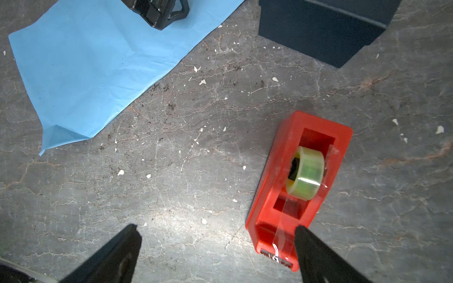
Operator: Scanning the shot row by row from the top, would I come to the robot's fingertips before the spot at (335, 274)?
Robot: yes
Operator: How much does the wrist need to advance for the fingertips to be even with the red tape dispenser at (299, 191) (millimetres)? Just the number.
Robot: 55
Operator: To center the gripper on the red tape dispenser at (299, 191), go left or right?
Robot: right
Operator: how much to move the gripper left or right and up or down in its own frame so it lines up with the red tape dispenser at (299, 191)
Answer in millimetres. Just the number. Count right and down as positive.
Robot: 76, 21
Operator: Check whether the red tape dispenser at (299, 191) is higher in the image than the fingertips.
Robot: yes
